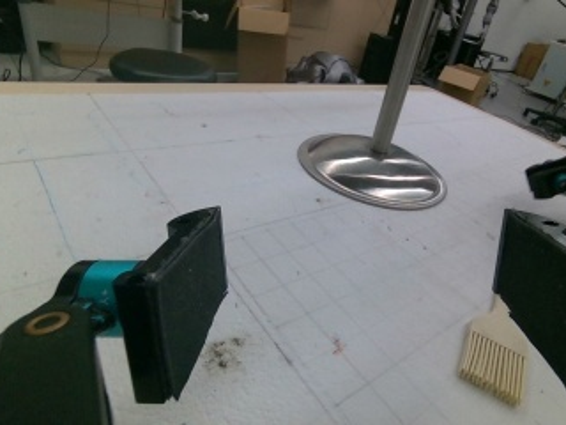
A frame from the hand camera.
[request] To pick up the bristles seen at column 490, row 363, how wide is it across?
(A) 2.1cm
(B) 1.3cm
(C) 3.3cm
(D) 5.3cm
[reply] C
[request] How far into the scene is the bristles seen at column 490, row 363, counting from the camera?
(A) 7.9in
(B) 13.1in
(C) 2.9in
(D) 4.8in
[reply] A
